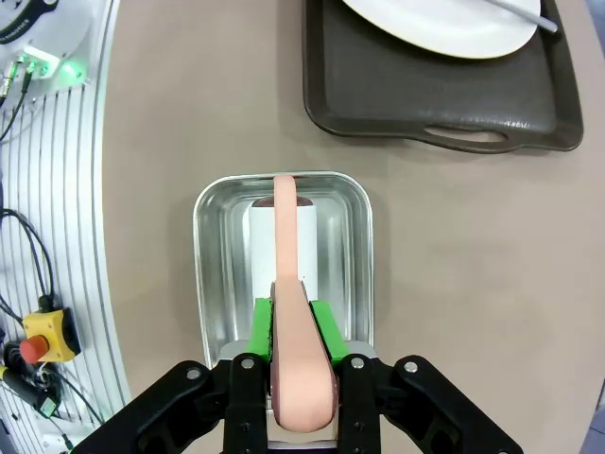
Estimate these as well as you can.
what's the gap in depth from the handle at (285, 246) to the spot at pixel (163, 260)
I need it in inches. 5.3
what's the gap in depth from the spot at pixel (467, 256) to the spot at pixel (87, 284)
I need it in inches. 6.2
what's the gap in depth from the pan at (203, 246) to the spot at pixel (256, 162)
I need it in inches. 1.7
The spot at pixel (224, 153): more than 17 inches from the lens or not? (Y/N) N
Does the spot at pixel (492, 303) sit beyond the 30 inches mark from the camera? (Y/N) N
